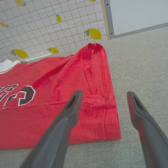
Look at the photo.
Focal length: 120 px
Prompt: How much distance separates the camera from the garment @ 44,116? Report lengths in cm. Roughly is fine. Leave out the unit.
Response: 21

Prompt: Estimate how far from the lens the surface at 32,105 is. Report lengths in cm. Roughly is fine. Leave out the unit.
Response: 23

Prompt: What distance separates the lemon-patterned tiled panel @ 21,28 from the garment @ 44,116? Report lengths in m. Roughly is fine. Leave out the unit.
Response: 0.84

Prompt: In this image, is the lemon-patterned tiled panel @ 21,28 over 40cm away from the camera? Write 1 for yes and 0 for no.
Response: 1

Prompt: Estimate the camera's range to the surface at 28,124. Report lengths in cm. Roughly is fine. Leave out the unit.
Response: 21

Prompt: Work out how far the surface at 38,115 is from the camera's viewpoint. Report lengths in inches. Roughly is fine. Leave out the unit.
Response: 8

